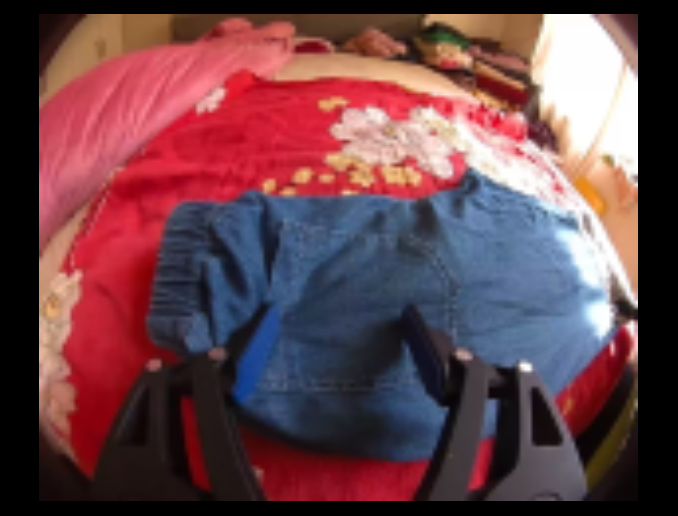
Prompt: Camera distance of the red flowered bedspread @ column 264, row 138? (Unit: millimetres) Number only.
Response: 232

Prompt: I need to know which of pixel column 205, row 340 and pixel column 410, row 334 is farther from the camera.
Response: pixel column 410, row 334

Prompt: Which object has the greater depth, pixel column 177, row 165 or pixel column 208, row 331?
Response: pixel column 177, row 165

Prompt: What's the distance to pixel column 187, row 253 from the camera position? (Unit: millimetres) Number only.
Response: 93

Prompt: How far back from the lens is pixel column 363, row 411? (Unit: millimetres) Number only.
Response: 86

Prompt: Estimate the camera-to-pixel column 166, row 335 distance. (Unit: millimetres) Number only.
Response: 74

